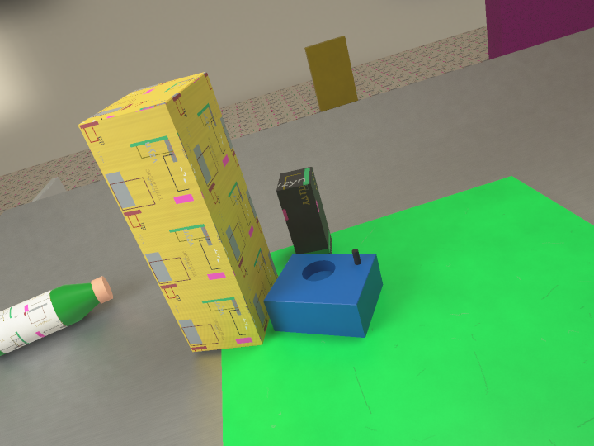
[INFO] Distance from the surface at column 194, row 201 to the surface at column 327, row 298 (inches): 5.5
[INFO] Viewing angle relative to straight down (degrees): 62
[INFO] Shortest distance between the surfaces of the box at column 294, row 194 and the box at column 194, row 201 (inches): 1.2
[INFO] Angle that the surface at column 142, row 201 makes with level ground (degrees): 90
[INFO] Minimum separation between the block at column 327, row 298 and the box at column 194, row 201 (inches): 0.3
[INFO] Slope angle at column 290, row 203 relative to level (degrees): 90
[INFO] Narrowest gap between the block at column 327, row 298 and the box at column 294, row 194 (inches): 1.2
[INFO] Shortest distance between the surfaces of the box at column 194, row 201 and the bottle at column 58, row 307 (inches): 5.3
